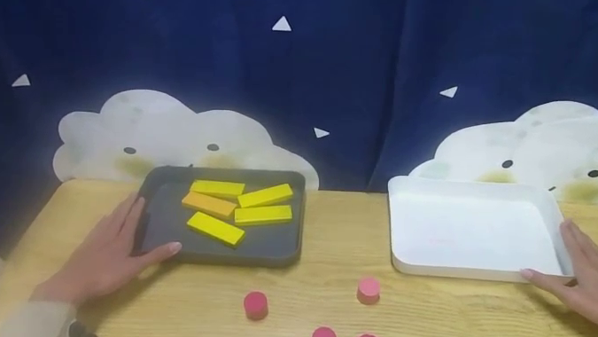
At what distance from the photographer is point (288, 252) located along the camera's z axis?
0.650 metres

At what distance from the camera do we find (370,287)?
0.580 meters

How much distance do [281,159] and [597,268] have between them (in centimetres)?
47.6

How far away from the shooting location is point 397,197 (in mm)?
687

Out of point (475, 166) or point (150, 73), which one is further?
point (475, 166)

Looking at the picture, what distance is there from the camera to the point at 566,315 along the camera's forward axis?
1.868ft

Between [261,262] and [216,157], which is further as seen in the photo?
[216,157]

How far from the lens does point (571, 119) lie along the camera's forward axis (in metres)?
0.591

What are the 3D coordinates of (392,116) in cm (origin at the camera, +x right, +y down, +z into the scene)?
(13.3, -8.3, 59.7)

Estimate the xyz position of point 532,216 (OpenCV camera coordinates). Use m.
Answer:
(0.378, 0.085, 0.678)

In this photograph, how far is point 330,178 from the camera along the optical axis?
0.732m

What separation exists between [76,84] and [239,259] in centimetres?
37.0

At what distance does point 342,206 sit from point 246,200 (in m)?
0.159

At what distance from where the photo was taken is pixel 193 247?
0.663 m

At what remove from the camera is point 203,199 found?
70.4cm

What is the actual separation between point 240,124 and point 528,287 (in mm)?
491

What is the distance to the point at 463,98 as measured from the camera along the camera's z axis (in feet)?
1.927

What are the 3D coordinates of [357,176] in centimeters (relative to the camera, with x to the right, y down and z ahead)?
(9.8, 1.5, 71.5)

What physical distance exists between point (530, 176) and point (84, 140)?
0.726m

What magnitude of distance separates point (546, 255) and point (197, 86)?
1.931 feet
